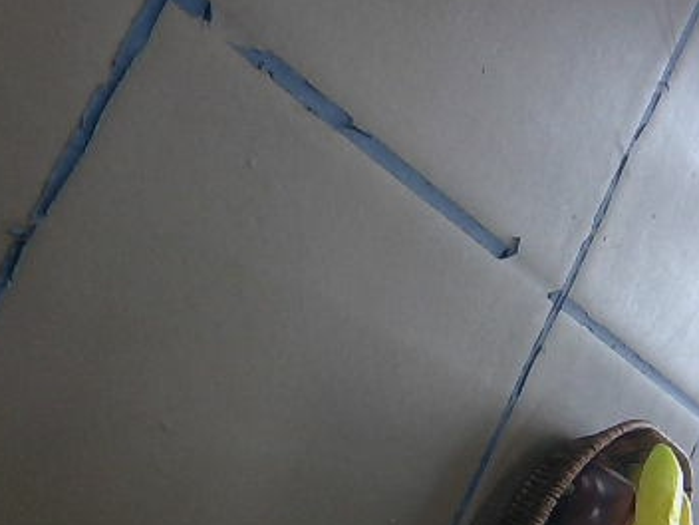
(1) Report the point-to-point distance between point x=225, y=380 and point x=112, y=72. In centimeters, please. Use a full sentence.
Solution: Taking depth into account, point x=225, y=380 and point x=112, y=72 are 15.7 cm apart.
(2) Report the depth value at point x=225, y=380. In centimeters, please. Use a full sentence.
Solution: Relative to the camera, point x=225, y=380 sits at a depth of 43.4 cm.
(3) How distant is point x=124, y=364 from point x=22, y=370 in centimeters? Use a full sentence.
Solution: distance from point x=22, y=370 to point x=124, y=364 is roughly 4.5 cm
